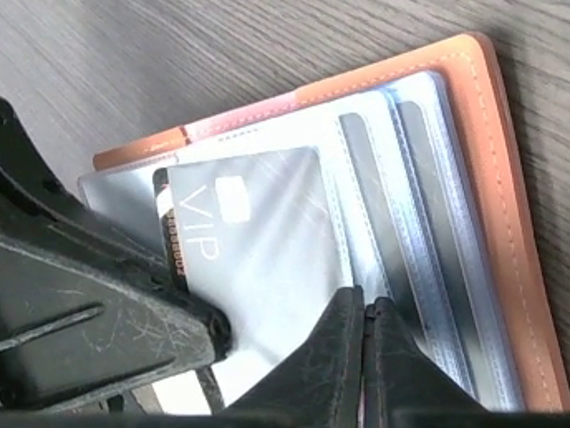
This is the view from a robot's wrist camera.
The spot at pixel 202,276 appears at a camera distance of 18.6 cm.
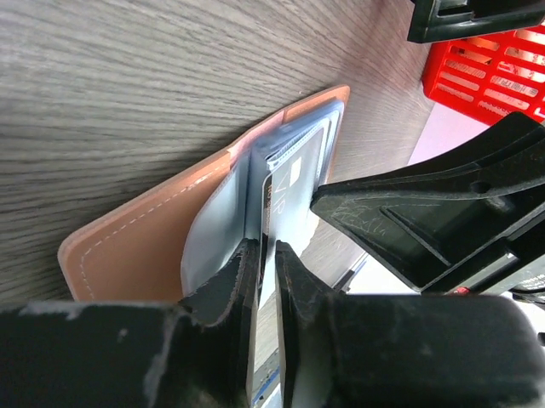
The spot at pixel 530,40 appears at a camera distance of 30.1 cm.
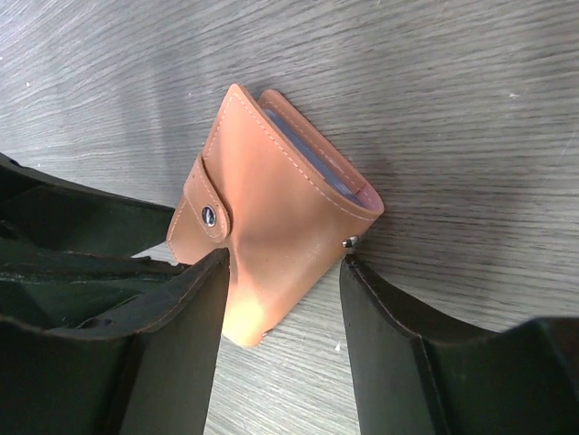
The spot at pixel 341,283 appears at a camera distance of 14.3 cm.
